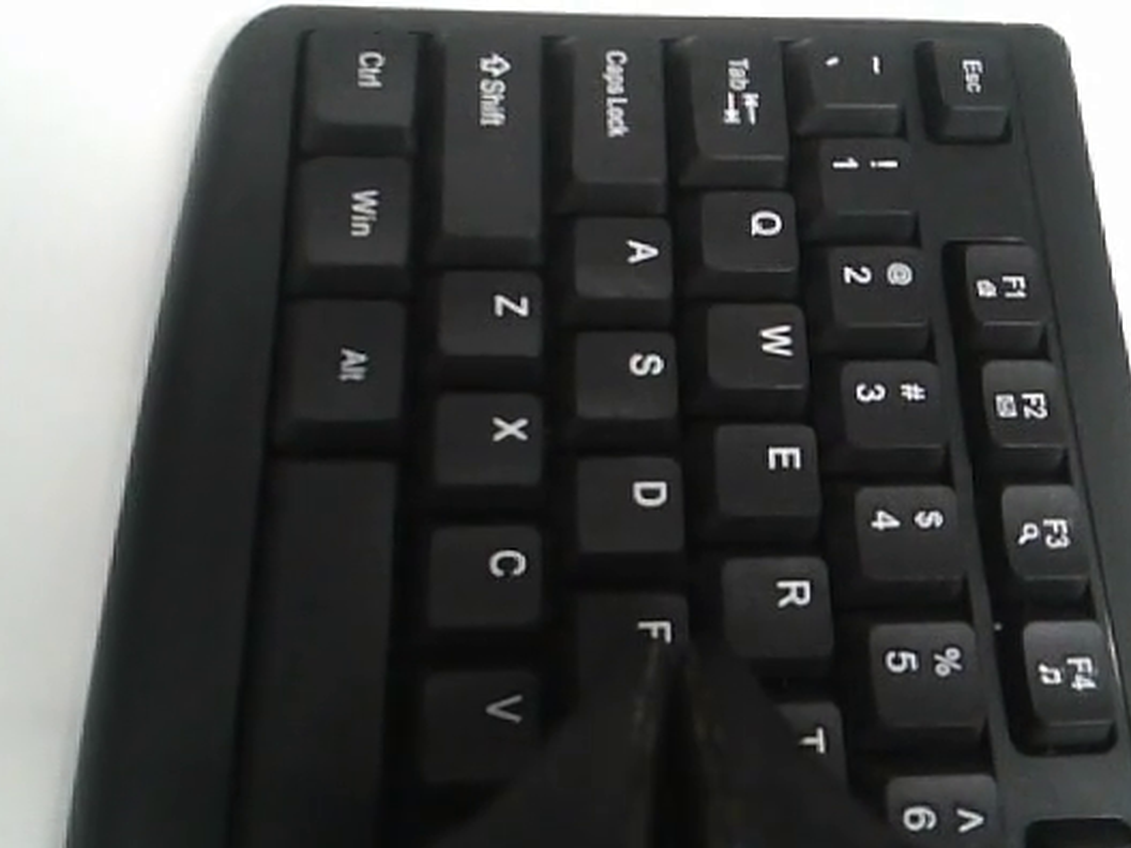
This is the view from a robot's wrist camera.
Moving the keyboard at pixel column 585, row 337 over to the key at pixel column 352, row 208 requires a horizontal shift in the frame to the left.
For the keyboard at pixel column 585, row 337 versus the key in the camera frame, the vertical direction is down.
